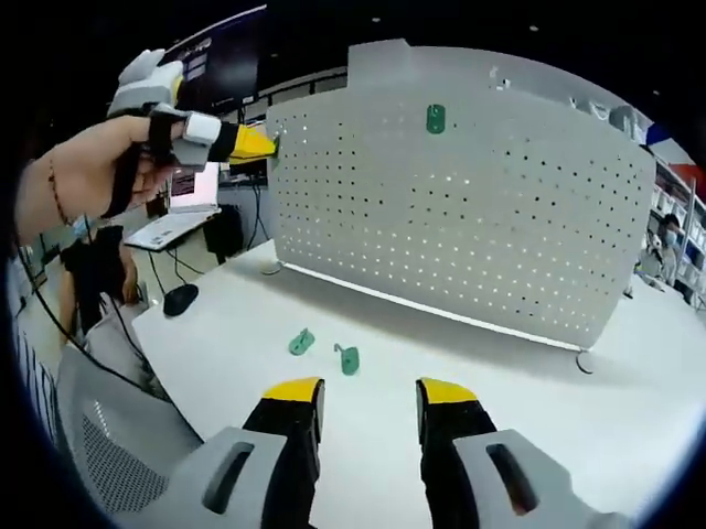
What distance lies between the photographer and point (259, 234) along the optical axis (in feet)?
7.427

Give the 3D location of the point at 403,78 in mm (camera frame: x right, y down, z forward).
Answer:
(52, -279, 250)

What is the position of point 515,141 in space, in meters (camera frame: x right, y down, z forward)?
(0.194, -0.169, 0.225)

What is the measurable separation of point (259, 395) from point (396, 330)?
0.227m

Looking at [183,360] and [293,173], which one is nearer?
[183,360]

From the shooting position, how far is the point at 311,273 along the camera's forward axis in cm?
51.1

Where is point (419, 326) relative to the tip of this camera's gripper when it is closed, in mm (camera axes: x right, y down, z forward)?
(75, 36, 242)

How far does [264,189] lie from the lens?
7.007ft

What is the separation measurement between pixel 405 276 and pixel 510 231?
18.9cm

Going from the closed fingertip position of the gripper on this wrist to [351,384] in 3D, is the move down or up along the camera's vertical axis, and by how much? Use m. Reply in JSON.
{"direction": "down", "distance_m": 0.088}

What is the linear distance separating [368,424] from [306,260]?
363mm

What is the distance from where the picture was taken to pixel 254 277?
0.493 m

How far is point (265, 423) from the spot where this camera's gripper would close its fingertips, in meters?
0.080

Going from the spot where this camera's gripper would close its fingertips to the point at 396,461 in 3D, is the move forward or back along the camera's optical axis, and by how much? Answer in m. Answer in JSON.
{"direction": "forward", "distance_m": 0.052}

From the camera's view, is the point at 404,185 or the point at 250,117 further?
the point at 250,117

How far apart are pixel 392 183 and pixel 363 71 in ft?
9.427

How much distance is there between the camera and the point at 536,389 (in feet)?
0.777

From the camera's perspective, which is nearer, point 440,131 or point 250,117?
point 440,131

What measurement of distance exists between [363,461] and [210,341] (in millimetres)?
297

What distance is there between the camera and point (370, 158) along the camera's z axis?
332 millimetres

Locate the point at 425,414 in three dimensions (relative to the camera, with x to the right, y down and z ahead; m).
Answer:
(0.022, 0.054, 0.074)

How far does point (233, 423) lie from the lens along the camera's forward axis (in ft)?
0.649

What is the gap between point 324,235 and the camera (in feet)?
1.447

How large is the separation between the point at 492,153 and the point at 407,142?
0.121 metres

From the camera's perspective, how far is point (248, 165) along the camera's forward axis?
236.7cm

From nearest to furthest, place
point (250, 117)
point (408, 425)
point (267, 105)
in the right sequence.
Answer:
point (408, 425), point (267, 105), point (250, 117)

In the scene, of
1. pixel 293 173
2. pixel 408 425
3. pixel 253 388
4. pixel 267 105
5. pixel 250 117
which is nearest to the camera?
pixel 408 425
